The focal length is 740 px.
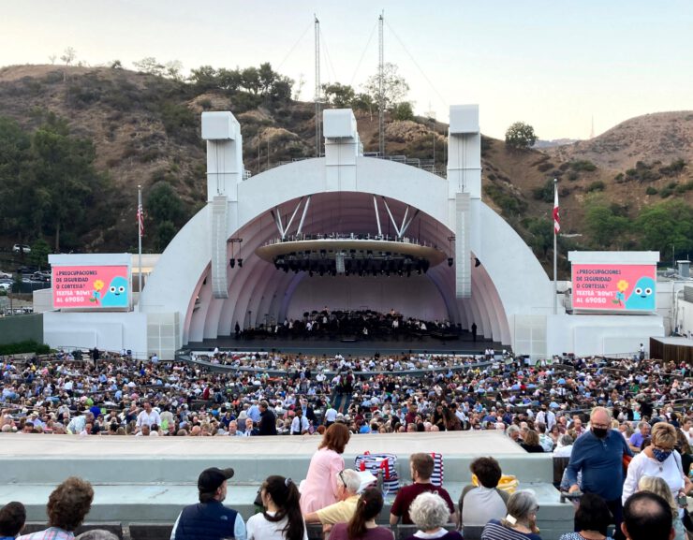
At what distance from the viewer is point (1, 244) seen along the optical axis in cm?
6159

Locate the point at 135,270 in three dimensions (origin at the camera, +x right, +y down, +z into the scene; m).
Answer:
(-11.95, 0.00, 41.78)

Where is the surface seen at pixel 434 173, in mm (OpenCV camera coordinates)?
(3927, -4280, 32750)

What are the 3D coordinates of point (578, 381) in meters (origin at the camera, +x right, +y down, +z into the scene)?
(6.49, 3.12, 20.66)

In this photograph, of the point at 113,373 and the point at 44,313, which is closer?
the point at 113,373

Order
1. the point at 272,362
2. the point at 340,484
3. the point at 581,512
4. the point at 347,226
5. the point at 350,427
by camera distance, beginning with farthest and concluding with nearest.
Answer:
1. the point at 347,226
2. the point at 272,362
3. the point at 350,427
4. the point at 340,484
5. the point at 581,512

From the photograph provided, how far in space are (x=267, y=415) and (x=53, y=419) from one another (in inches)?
206

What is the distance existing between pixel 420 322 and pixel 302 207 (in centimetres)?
944

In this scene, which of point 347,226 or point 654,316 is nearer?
point 654,316

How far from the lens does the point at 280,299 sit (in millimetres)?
45469

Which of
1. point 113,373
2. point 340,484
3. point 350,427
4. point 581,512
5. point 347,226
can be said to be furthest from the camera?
point 347,226

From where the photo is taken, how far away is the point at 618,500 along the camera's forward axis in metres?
5.54

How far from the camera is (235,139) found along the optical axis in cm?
3281

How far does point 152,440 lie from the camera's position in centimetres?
767

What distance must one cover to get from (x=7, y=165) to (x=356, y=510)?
6184cm

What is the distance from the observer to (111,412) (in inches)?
631

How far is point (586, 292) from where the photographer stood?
30.0m

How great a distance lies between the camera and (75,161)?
63312 mm

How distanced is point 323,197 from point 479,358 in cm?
1021

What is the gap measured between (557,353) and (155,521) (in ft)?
87.0

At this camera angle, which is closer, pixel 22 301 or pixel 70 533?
pixel 70 533

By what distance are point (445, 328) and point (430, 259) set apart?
5.72m

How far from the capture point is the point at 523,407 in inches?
666
